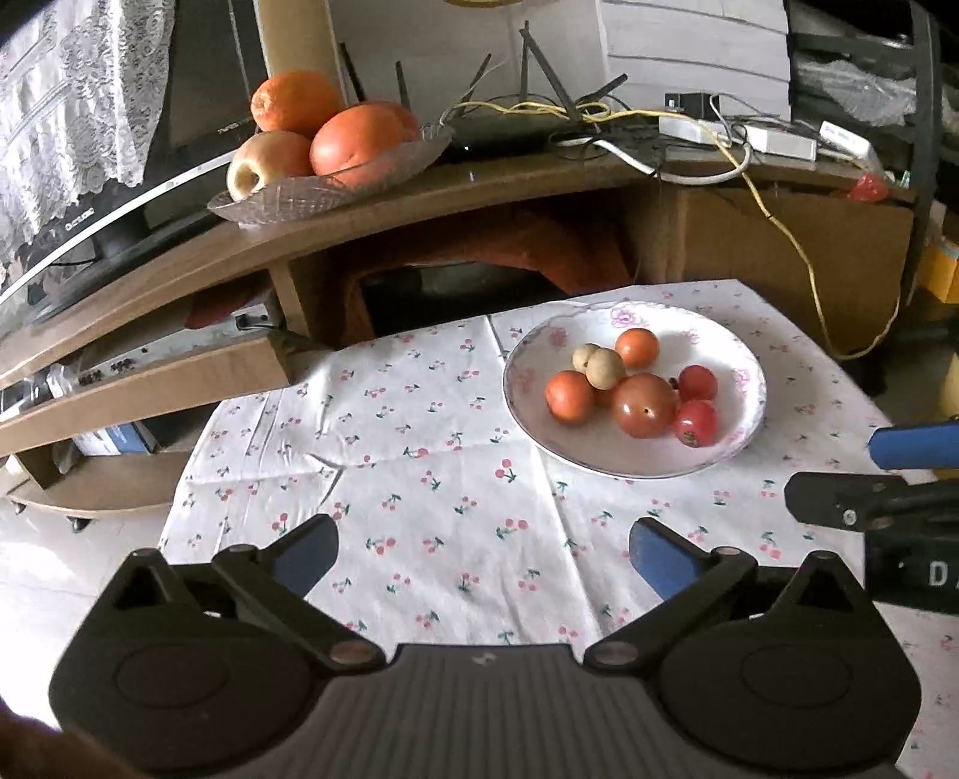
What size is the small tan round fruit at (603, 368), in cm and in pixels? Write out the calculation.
Physical size ≈ 2.4 cm
Edges: (591, 355), (617, 382)
Size in pixels = √((617 - 591)² + (382 - 355)²) = 37 px
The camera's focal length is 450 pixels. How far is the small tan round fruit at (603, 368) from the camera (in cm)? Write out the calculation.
Distance = focal length · physical size / size in pixels = 450 · 2.4 / 37 = 29.2 cm
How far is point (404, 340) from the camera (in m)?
0.416
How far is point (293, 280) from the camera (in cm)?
38.4
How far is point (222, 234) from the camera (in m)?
0.411
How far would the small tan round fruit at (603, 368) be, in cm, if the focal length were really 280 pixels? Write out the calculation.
Distance = focal length · physical size / size in pixels = 280 · 2.4 / 37 = 18.2 cm
